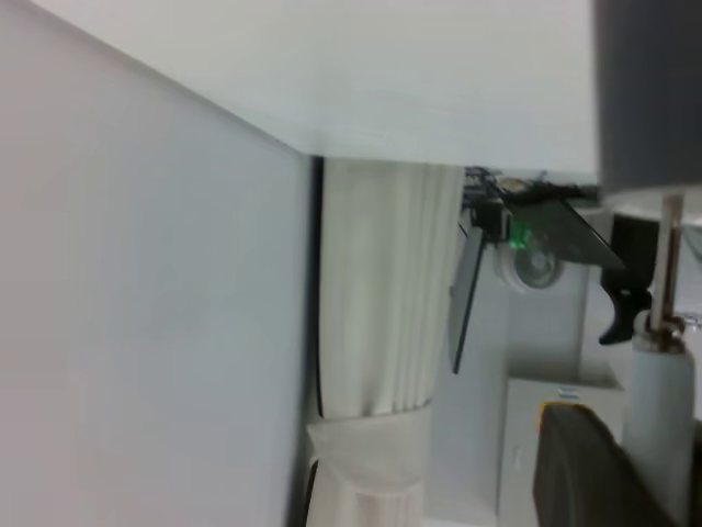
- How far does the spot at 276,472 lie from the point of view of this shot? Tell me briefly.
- Roughly 85.8 cm from the viewpoint.
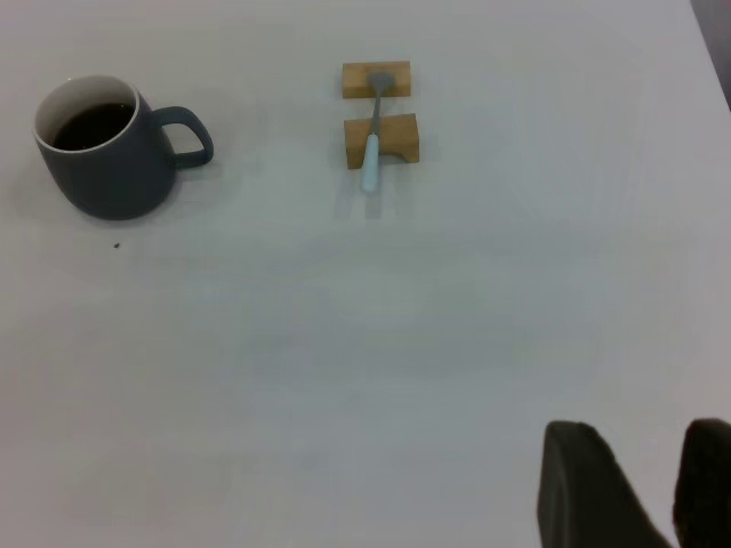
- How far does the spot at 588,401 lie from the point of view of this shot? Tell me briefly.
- Roughly 47.7 cm from the viewpoint.
